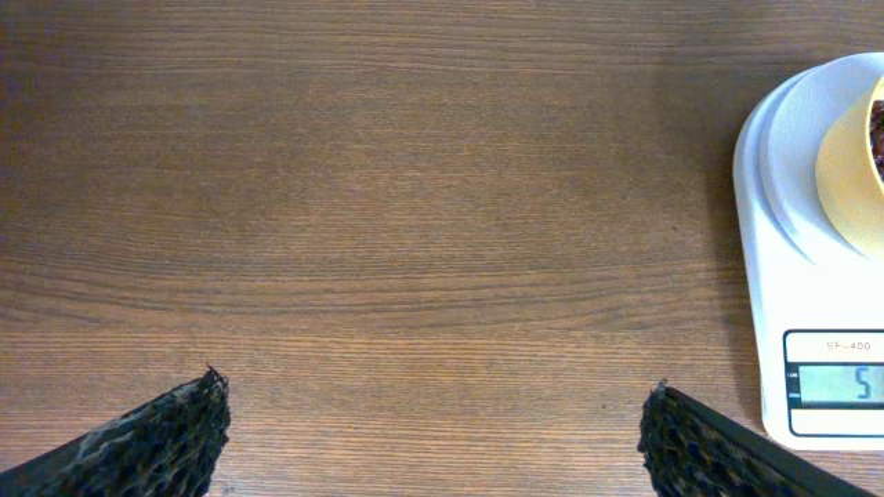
Before grasping the pale yellow bowl at x=848, y=180, what lateral and vertical alignment move is needed, in mm?
Right: 199mm; up: 7mm
does the tool need to go right to center on the display at x=833, y=384
Reply YES or NO.
YES
If the end effector travels 60mm straight along where it's pointed, does it stop short of the scale at x=815, y=280? Reply YES or NO.
YES
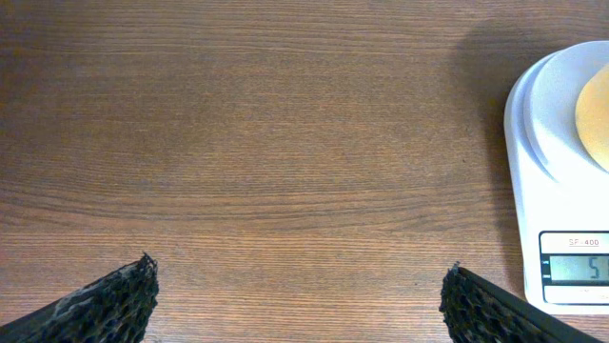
does the tool need to go right to center on the scale at x=559, y=179
Reply YES or NO.
YES
If the end effector travels 80mm straight along where it's pointed, does it stop short of the scale at x=559, y=179? Reply YES or NO.
YES
